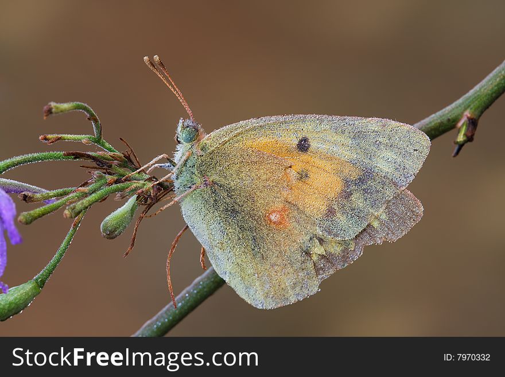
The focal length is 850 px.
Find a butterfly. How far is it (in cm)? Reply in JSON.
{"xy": [292, 195], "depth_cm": 10.0}
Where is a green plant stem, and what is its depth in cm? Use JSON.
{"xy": [182, 304], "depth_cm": 10.7}
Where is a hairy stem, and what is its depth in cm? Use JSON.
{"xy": [59, 203], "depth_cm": 8.6}
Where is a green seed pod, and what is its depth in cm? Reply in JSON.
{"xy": [119, 219], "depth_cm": 9.3}
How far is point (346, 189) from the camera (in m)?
0.10
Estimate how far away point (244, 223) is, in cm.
10.1
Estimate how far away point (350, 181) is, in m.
0.10
